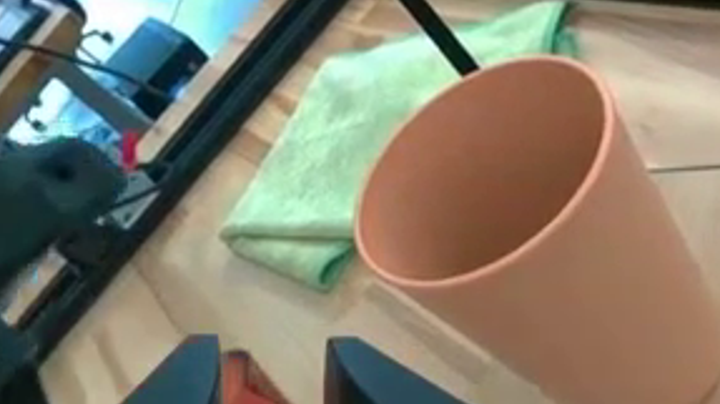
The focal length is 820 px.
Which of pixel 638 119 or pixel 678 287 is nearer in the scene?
pixel 678 287

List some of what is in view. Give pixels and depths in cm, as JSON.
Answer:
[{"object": "tan cup", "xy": [545, 247], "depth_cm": 22.2}]

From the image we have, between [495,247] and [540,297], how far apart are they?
0.072m

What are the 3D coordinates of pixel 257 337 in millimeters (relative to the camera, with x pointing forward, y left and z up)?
(558, 72, -93)

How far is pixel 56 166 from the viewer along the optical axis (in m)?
0.232

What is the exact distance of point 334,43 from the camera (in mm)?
756

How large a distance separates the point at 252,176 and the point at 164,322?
14.7 centimetres

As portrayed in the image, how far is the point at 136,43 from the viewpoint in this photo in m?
2.416

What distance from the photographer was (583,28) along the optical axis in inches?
21.52

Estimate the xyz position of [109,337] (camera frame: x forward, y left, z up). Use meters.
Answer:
(0.690, 0.220, -0.119)

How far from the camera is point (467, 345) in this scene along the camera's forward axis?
44.3 cm

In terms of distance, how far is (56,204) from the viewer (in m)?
0.212

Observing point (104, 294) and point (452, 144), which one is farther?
point (104, 294)

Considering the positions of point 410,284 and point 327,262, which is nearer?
point 410,284

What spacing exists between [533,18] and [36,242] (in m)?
0.424

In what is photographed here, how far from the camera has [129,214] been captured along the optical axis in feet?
2.492

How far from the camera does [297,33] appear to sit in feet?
2.595

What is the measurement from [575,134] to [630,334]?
2.53 inches
